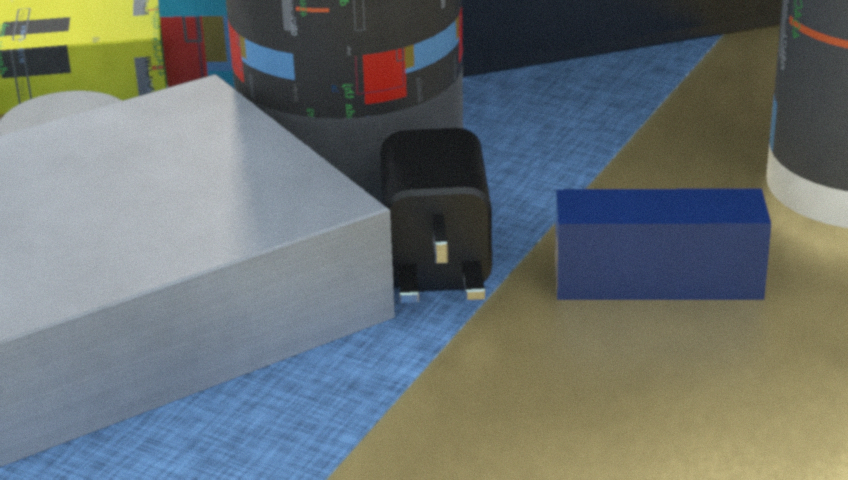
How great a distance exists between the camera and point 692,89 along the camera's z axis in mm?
704

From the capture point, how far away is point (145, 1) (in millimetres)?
723

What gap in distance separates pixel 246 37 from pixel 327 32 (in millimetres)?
36

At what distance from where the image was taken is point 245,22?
1.960ft

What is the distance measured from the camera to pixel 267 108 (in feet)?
2.00

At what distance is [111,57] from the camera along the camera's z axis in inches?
27.21

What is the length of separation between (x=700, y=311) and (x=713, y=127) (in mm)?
136

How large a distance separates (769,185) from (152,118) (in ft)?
0.76

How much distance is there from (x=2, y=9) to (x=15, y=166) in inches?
6.91

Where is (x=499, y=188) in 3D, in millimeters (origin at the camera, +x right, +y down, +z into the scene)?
(29, -20, 633)

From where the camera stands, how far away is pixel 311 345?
1.781ft

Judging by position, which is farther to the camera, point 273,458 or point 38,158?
point 38,158

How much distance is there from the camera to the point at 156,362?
51.1 centimetres

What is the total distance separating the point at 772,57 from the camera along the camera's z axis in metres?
0.73

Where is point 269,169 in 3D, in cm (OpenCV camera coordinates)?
(-5.2, -2.4, 56.1)

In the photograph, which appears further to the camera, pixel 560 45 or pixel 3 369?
pixel 560 45

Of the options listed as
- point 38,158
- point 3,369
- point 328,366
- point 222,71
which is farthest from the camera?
point 222,71
